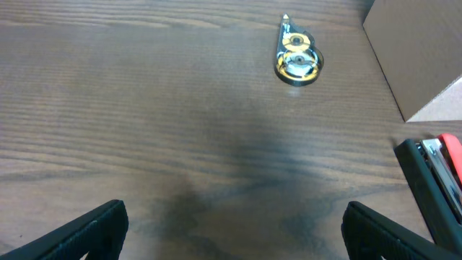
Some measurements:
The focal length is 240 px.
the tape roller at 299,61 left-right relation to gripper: right
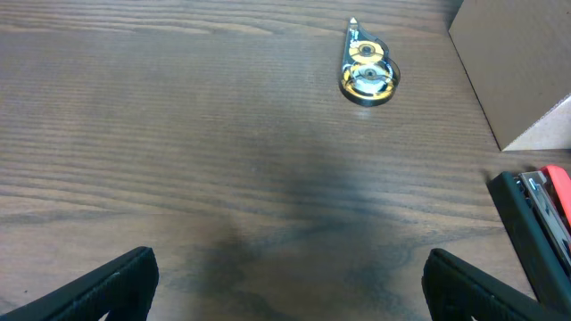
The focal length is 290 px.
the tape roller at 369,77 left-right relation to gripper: right
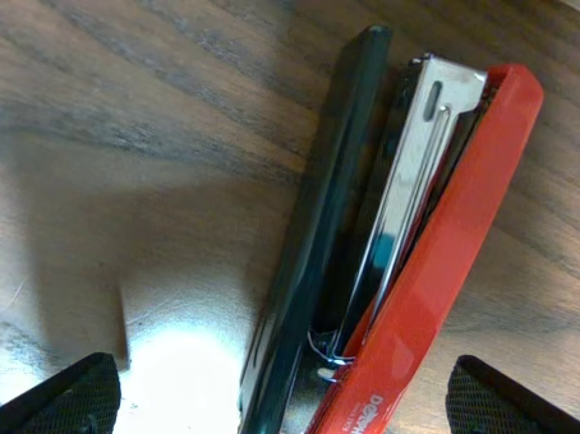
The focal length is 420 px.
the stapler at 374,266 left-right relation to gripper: right
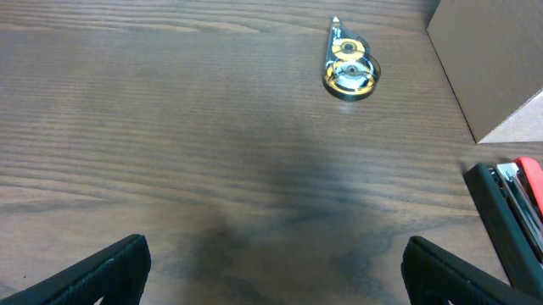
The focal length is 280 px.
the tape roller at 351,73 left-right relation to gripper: right
